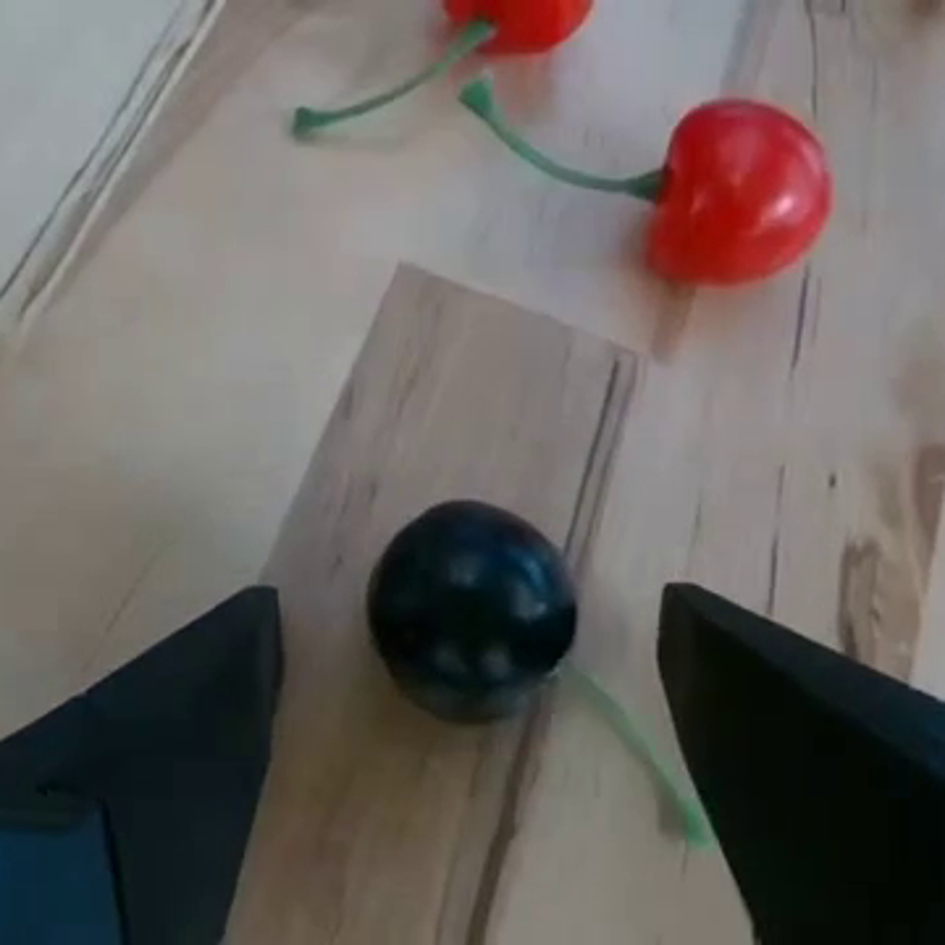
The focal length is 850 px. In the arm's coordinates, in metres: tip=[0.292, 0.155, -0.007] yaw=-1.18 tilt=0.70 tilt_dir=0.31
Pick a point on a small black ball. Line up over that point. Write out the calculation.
Small black ball: at (473, 591)
Spot straight below the gripper: (482, 620)
Gap right in the picture ≈ -0.003 m
Gap up in the picture ≈ 0.001 m
Picture right, in the arm's axes = (cos(yaw), sin(yaw)) = (cos(-1.18), sin(-1.18)) = (0.381, -0.925)
Picture up, in the arm's axes = (-sin(yaw), cos(yaw)) = (0.925, 0.381)
Move = gap right × picture right + gap up × picture up = -0.003 × (0.381, -0.925) + 0.001 × (0.925, 0.381) = (0.000, 0.003) m
New position = tip + move = (0.292, 0.155) + (0.000, 0.003) = (0.292, 0.158) m
Distance to move = √(0.000² + 0.003²) = 0.003 m
Lined up before the move (within 0.02 m)? 0.003 < 0.02, so yes
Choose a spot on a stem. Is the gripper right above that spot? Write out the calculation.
Stem: at (468, 43)
Spot straight below the gripper: (482, 620)
Gap right in the picture ≈ -0.001 m
Gap up in the picture ≈ 0.090 m
Picture right, in the arm's axes = (cos(yaw), sin(yaw)) = (cos(-1.18), sin(-1.18)) = (0.381, -0.925)
Picture up, in the arm's axes = (-sin(yaw), cos(yaw)) = (0.925, 0.381)
Move = gap right × picture right + gap up × picture up = -0.001 × (0.381, -0.925) + 0.090 × (0.925, 0.381) = (0.083, 0.035) m
New position = tip + move = (0.292, 0.155) + (0.083, 0.035) = (0.375, 0.190) m
Distance to move = √(0.083² + 0.035²) = 0.090 m
Lined up (within 0.02 m)? 0.090 ≥ 0.02, so no
